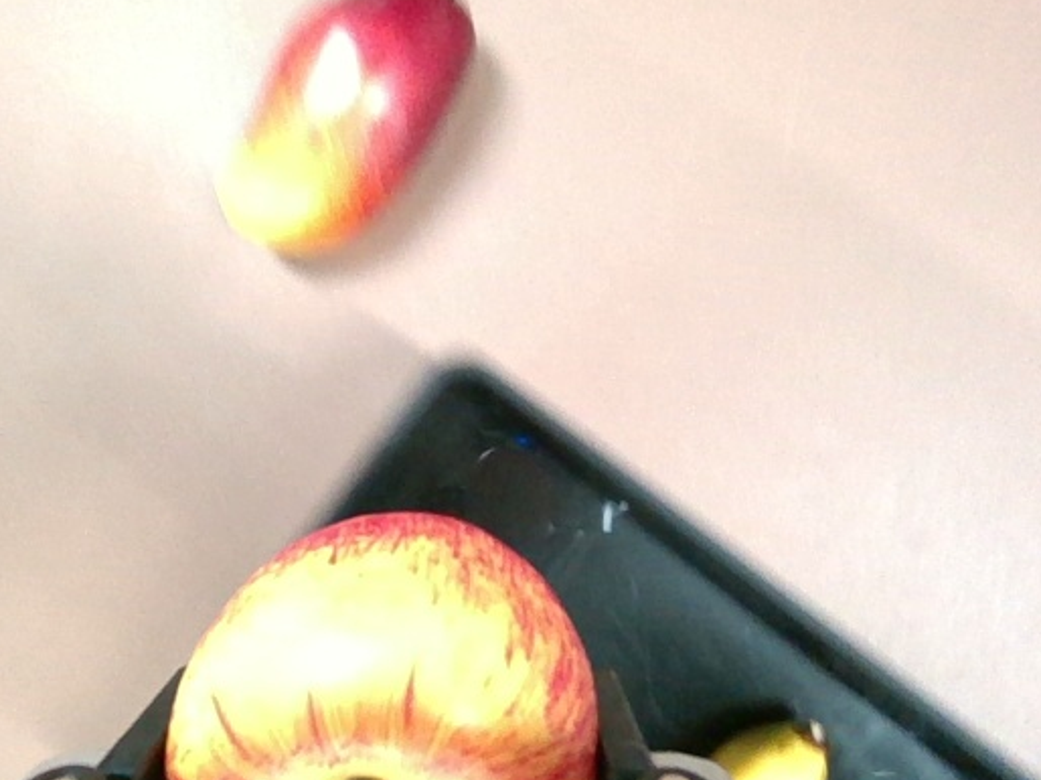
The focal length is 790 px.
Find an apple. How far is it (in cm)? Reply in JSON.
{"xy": [375, 645], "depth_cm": 11.0}
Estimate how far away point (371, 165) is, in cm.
28.9
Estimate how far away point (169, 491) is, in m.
0.35
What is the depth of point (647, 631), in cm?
32.3
